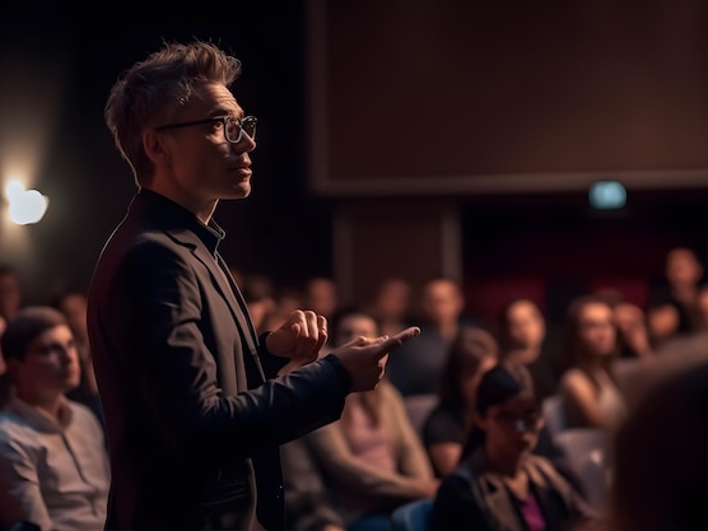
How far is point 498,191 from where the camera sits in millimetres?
8253

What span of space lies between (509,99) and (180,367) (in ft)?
22.5

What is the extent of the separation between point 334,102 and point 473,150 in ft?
3.10

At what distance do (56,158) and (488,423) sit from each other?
5.30 meters

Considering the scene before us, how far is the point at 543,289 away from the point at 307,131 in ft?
6.94

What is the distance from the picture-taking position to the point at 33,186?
781 centimetres

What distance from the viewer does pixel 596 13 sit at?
8.08 m

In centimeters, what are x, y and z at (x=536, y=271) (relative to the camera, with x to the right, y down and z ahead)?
(130, 5, 913)

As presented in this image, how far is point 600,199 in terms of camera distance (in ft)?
26.9

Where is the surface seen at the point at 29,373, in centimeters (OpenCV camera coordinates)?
(-78, 26, 310)

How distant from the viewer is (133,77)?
1.74 metres

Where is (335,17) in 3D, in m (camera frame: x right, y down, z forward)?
(-0.12, -1.59, 8.23)

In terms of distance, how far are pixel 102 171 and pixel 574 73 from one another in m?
3.04

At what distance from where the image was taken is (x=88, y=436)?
3144mm

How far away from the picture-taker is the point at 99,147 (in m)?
8.05

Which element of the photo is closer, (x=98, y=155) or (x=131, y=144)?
(x=131, y=144)

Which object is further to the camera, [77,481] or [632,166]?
[632,166]

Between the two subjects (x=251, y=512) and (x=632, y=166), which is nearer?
(x=251, y=512)

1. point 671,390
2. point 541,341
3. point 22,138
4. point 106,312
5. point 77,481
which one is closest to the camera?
point 671,390

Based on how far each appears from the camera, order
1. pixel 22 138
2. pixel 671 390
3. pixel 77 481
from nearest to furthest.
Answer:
pixel 671 390 → pixel 77 481 → pixel 22 138

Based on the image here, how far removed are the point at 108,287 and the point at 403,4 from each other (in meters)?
6.86

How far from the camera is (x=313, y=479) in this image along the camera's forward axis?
156 inches

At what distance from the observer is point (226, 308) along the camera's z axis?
1.69m
